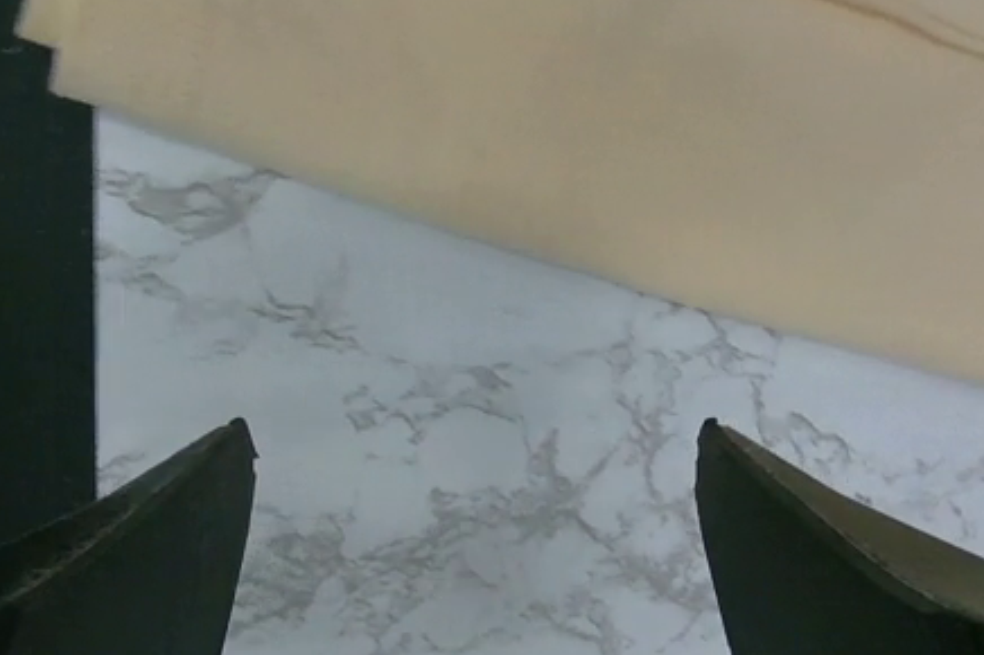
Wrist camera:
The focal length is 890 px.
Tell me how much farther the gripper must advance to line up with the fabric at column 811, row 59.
Along the tool axis, the fabric at column 811, row 59 sits beyond the tool tip by 11.2 cm.
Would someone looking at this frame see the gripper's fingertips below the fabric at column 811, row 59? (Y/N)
Y.
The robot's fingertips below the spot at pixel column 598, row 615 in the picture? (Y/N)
N.
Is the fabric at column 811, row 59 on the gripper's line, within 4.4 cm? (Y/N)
N
